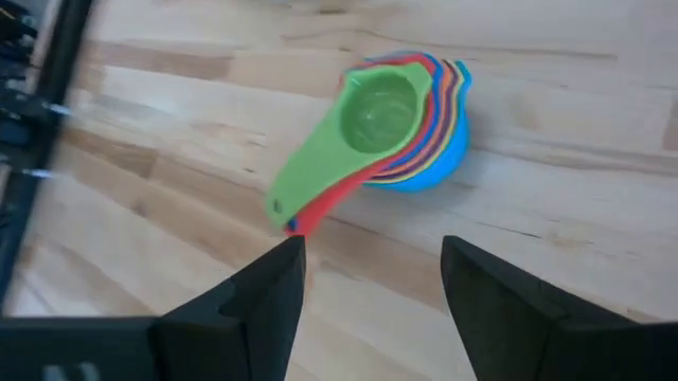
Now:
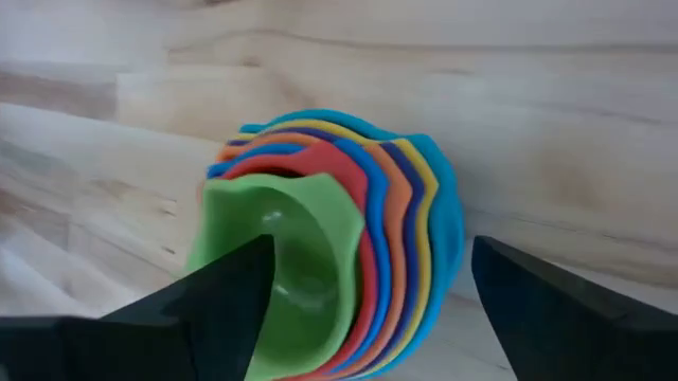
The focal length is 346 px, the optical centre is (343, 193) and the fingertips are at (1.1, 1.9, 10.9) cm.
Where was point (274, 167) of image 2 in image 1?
[391, 63]
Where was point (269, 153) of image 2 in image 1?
[391, 58]
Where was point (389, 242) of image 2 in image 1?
[446, 95]
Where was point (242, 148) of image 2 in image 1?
[368, 61]
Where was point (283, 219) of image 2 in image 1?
[384, 94]
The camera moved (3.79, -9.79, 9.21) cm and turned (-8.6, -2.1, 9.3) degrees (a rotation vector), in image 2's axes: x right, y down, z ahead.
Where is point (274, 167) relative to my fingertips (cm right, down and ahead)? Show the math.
In image 1: (391, 63)
Lens distortion: small
With the camera's turn undone = (391, 63) rotated by (8.6, 2.1, -9.3) degrees = (380, -9)
Parallax in y = -9 - 167 = -176 px
Pixels from centre = -9 - 193 = -202 px
Depth = (focal length * move down - pixels from centre * move ahead) / parallax = (346 * (-9.79) - (-202) * 9.21) / (-176) = (-3387.34 - (-1860.42)) / (-176) = -1526.92 / (-176) = 8.7 cm
Right of the camera = (x - centre x) * depth / focal length = (274 - 343) * 8.7 / 346 = -1.7 cm
Down from the camera = (y - centre y) * depth / focal length = (167 - 193) * 8.7 / 346 = -0.7 cm
From the fingertips = (right, down, depth) - fingertips = (-1.7, -0.7, 8.7) - (1.1, 1.9, 10.9) = (-2.8, -2.6, -2.2) cm
Between the fingers? no
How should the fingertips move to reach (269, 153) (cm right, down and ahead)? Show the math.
In image 1: (391, 58)
Lens distortion: small
With the camera's turn undone = (391, 58) rotated by (8.6, 2.1, -9.3) degrees = (379, -15)
Parallax in y = -15 - 153 = -168 px
Pixels from centre = -15 - 193 = -208 px
Depth = (focal length * move down - pixels from centre * move ahead) / parallax = (346 * (-9.79) - (-208) * 9.21) / (-168) = (-3387.34 - (-1915.68)) / (-168) = -1471.66 / (-168) = 8.8 cm
Right of the camera = (x - centre x) * depth / focal length = (269 - 343) * 8.8 / 346 = -1.9 cm
Down from the camera = (y - centre y) * depth / focal length = (153 - 193) * 8.8 / 346 = -1.0 cm
From the fingertips = (right, down, depth) - fingertips = (-1.9, -1.0, 8.8) - (1.1, 1.9, 10.9) = (-3.0, -2.9, -2.1) cm
Between the fingers? no
